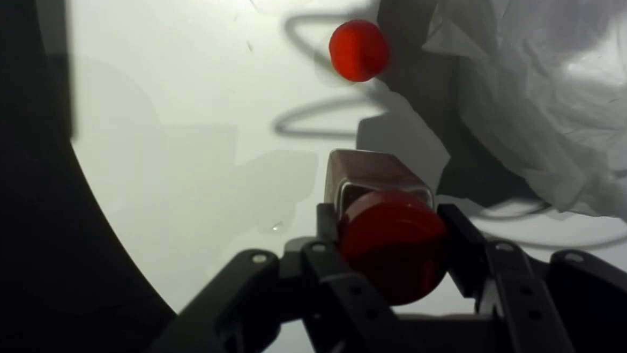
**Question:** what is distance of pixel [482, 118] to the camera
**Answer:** About 31.0 cm.

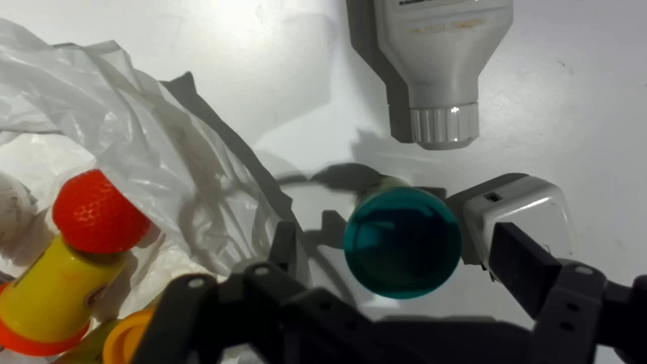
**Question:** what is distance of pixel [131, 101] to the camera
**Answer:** About 15.0 cm.

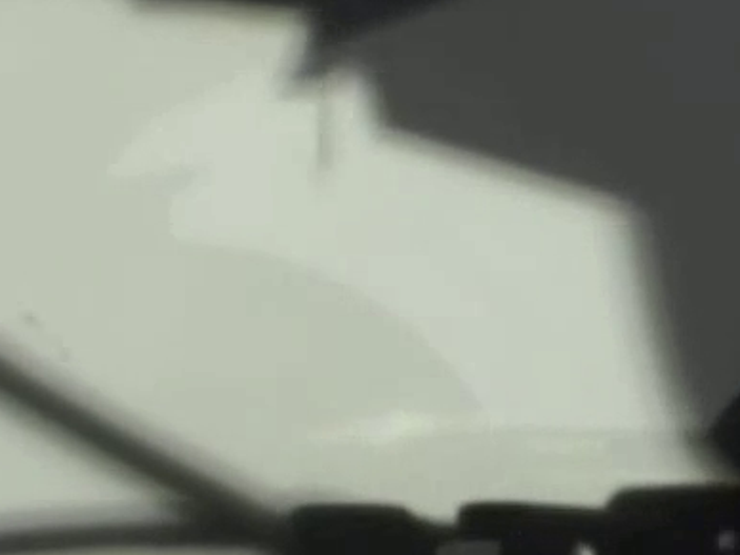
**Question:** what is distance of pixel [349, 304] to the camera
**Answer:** About 16.6 cm.

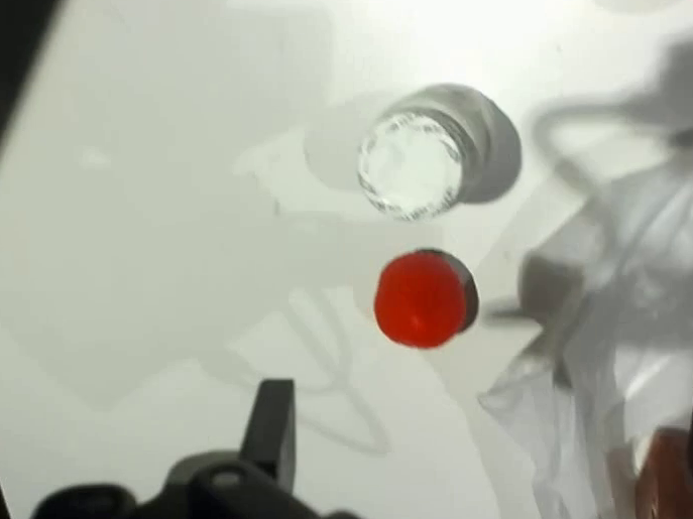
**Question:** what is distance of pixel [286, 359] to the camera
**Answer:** About 42.5 cm.

